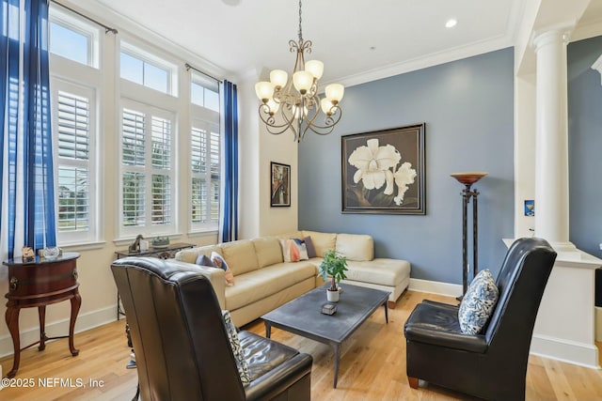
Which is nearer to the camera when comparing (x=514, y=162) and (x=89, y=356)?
(x=89, y=356)

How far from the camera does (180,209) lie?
13.0ft

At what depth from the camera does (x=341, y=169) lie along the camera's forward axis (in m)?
4.90

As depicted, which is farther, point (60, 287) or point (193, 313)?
point (60, 287)

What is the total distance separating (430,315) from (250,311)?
5.77 ft

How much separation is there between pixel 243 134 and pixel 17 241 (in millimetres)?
3089

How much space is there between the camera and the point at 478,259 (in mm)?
3812

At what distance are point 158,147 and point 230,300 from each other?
2.29 meters

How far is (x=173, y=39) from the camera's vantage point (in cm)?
369

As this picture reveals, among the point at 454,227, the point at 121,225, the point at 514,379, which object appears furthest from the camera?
the point at 454,227

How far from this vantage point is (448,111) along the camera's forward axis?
4.02m

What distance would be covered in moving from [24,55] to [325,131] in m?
3.86

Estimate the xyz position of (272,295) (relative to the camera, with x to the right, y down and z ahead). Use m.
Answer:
(-0.34, 1.11, 3.30)

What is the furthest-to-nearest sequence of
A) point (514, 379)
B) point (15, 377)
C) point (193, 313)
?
point (15, 377) → point (514, 379) → point (193, 313)

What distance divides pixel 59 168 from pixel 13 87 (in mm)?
768

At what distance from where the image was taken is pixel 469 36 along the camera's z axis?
11.9 feet

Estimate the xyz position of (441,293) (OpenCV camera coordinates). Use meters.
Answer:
(2.02, 1.33, 4.04)

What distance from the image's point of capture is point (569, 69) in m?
3.21

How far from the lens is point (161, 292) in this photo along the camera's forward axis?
3.55 ft

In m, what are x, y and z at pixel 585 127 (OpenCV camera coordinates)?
(3.17, -0.82, 3.14)

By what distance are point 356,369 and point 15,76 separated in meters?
3.87

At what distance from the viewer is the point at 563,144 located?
255 cm

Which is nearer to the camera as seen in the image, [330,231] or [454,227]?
[454,227]
